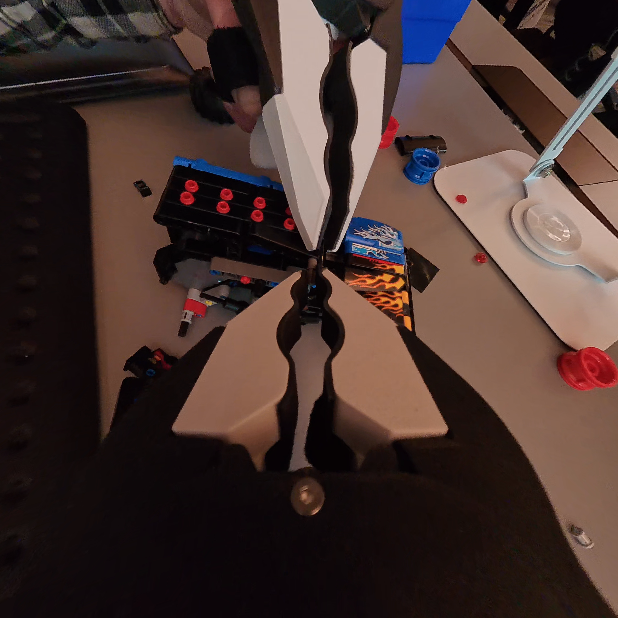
Operator: From where this photo was taken, how far away is the point at (555,318)? Roughly is fine.
Robot: roughly 25 centimetres
Operator: What is the distance between the camera and the point at (585,148)? Roughly is fine.
Robot: roughly 38 centimetres
Operator: Estimate the true distance between the point at (315,75) and the point at (42,75). Roughly is fine.
Robot: roughly 29 centimetres
Operator: Could you tell me how far apart the point at (585,148) and the point at (514,451) really are? Roughly is fine.
Robot: roughly 53 centimetres
Operator: Measure the straight-line distance from the point at (555,318) to the point at (293,155). Roughly is fine.
Robot: roughly 27 centimetres
Operator: Which is farther out, the point at (42,75) or the point at (293,155)?
Robot: the point at (42,75)
Operator: What is the depth value of the point at (514,451)? Roughly is fine.
Robot: roughly 6 centimetres
